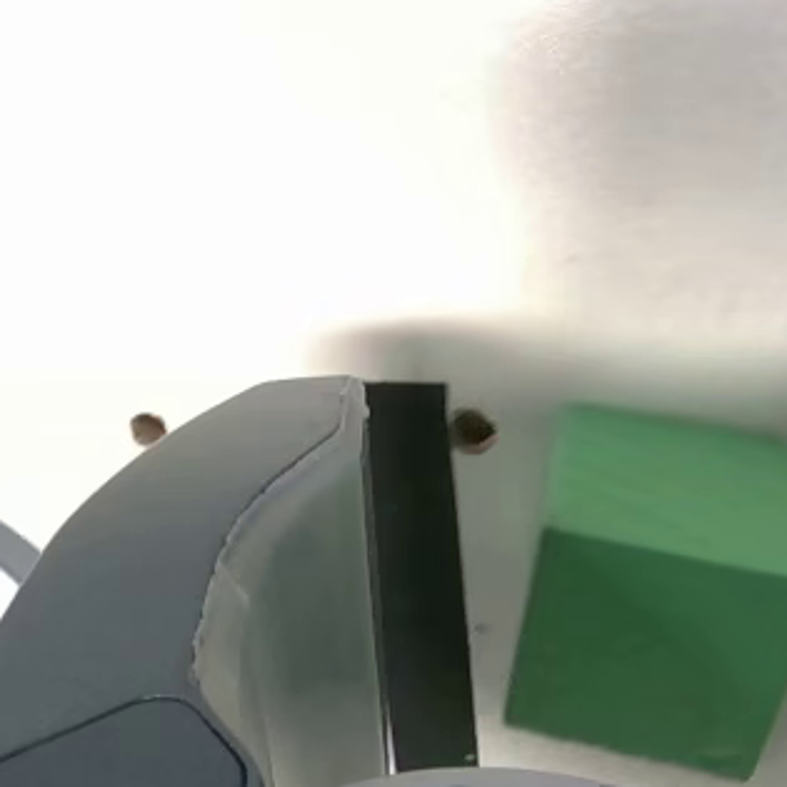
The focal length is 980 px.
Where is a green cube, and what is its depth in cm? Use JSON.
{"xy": [670, 590], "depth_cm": 13.6}
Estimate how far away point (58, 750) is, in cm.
7.1
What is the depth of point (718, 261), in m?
0.151
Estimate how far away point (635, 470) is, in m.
0.151
